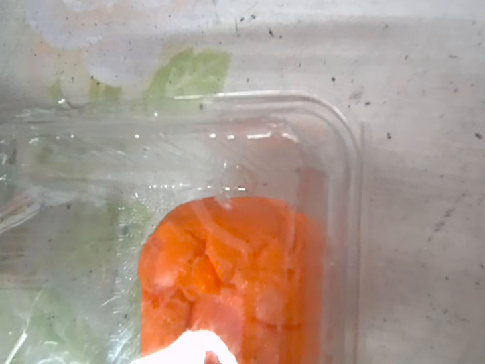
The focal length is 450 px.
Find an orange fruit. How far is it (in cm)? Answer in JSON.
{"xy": [227, 258], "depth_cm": 13.4}
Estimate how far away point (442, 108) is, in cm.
15.2
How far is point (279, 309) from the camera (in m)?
0.130
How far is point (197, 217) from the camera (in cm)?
14.2
